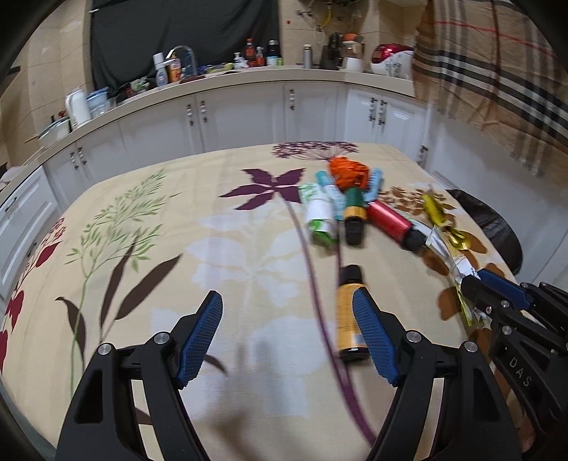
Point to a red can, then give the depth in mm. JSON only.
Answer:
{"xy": [389, 220], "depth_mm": 200}

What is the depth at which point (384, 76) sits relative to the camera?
625 millimetres

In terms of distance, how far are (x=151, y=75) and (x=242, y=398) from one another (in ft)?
5.979

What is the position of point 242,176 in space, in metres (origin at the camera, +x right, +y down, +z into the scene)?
(-0.066, -0.093, 0.314)

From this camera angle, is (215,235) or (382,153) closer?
(215,235)

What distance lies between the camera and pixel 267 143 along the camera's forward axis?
1.084m

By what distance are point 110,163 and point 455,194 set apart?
149.7 centimetres

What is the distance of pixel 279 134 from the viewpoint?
1.067m

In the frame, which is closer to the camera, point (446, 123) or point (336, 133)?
point (446, 123)

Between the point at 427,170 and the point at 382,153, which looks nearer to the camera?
the point at 382,153

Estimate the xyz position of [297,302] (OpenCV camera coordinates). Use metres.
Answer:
(0.008, 0.049, 0.162)

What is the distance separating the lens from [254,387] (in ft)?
0.374

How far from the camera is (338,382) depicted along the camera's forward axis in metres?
0.115

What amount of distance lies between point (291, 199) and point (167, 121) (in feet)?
3.242

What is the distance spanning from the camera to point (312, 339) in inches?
5.47

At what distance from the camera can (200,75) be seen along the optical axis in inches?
43.24

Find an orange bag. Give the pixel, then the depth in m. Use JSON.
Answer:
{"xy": [346, 170], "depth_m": 0.249}

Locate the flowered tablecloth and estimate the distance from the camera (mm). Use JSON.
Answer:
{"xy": [227, 270], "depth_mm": 186}

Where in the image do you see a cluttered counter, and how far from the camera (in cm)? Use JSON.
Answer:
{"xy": [249, 75], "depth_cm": 79.3}

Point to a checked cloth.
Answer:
(497, 71)

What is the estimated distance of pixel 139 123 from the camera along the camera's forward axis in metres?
0.791

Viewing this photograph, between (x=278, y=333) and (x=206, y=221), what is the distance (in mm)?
153

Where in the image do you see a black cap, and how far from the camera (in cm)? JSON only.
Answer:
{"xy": [352, 274], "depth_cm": 15.6}
